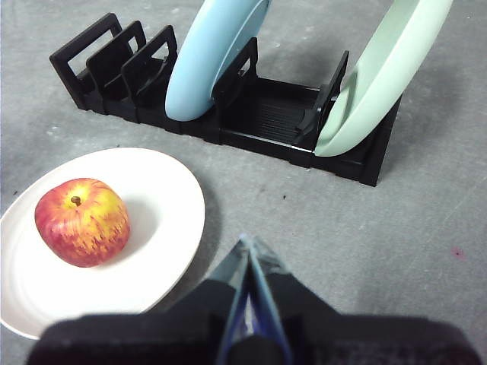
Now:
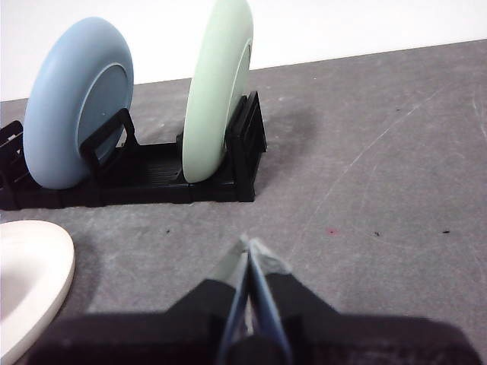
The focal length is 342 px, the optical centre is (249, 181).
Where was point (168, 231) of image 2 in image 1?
[284, 197]
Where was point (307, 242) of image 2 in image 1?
[428, 257]
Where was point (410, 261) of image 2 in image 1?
out of view
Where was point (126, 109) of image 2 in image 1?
[255, 38]
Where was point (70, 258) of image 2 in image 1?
[201, 211]
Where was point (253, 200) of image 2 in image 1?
[374, 185]
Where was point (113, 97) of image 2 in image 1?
[250, 30]
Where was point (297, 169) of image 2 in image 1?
[429, 157]
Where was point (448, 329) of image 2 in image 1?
on the gripper
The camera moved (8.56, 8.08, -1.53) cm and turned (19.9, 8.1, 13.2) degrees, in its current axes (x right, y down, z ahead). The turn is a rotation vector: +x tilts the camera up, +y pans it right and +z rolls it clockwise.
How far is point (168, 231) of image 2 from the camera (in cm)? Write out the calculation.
In image 1: (284, 197)
Lens distortion: small
Corrected for the turn = (284, 197) rotated by (-19.9, -8.1, -13.2) degrees = (254, 318)
Shift in y = 318 - 231 = 87 px
Pixels from centre = 318 - 181 = 137 px
Depth = (focal length * move down - pixels from centre * move ahead) / shift = (342 * 8.08 - 137 * (-1.53)) / 87 = (2763.36 - (-209.61)) / 87 = 2972.97 / 87 = 34.2 cm
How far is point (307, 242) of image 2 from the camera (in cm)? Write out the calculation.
In image 1: (428, 257)
Lens distortion: small
Corrected for the turn = (428, 257) rotated by (-19.9, -8.1, -13.2) degrees = (415, 343)
Shift in x = 415 - 307 = 108 px
Pixels from centre = 415 - 249 = 166 px
Depth = (focal length * move right - pixels from centre * move ahead) / shift = (342 * 8.56 - 166 * (-1.53)) / 108 = (2927.52 - (-253.98)) / 108 = 3181.5 / 108 = 29.5 cm
